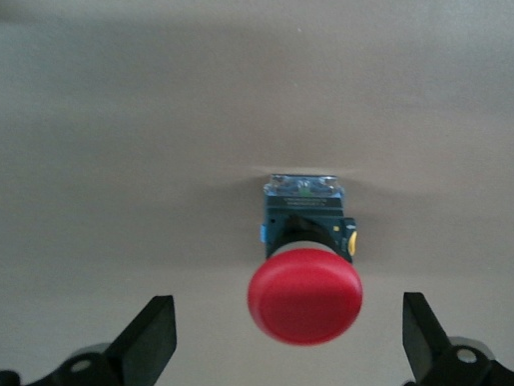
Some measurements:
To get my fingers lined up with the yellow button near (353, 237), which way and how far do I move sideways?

Compared with the fingertips, the yellow button near (353, 237) sits off to the side by 27 mm right.

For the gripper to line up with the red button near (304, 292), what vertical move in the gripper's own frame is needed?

On the wrist cam picture, the red button near (304, 292) is away from where the fingers aim, vertically, by 20 mm up.

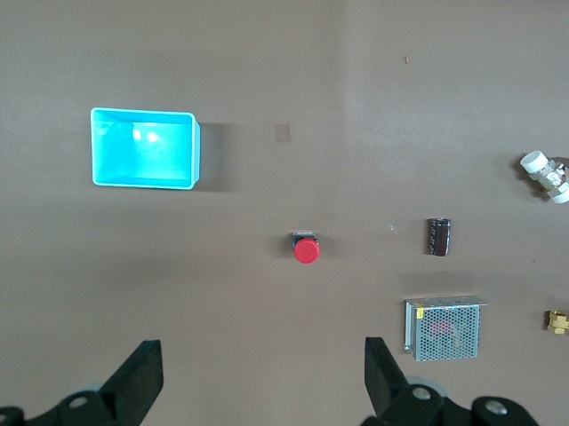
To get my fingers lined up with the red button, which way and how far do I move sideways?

Compared with the fingertips, the red button sits off to the side by 40 mm right.

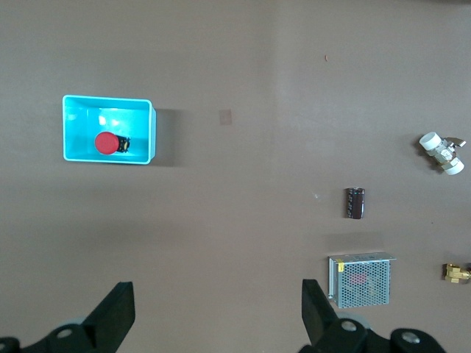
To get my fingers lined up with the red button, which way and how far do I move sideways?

Compared with the fingertips, the red button sits off to the side by 209 mm left.

